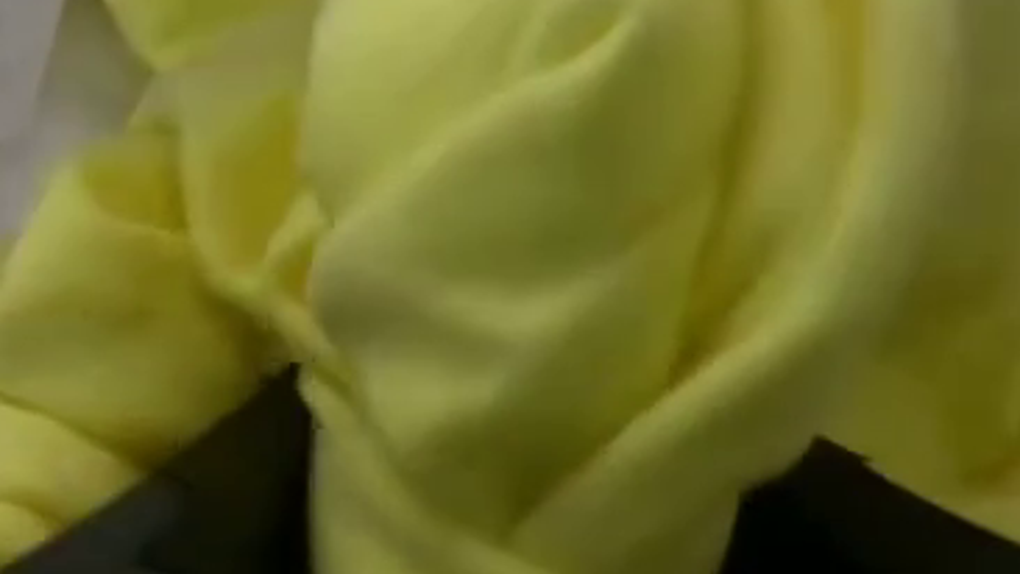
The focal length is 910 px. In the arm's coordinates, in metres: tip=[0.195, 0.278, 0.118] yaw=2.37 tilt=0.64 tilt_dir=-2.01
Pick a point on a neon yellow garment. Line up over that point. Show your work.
Neon yellow garment: pixel (628, 215)
Going straight down, the gripper lands at: (492, 405)
Error right in the picture ≈ 0.018 m
Error up in the picture ≈ 0.012 m
Picture right, in the arm's axes = (cos(yaw), sin(yaw)) = (cos(2.37), sin(2.37)) = (-0.717, 0.697)
Picture up, in the arm's axes = (-sin(yaw), cos(yaw)) = (-0.697, -0.717)
Move = error right · picture right + error up · picture up = 0.018 · (-0.717, 0.697) + 0.012 · (-0.697, -0.717) = (-0.021, 0.004) m
Target = tip + move = (0.195, 0.278) + (-0.021, 0.004) = (0.174, 0.282) m
Distance to move = √((-0.021)² + 0.004²) = 0.021 m
Lined up before the move (within 0.02 m)? 0.021 ≥ 0.02, so no
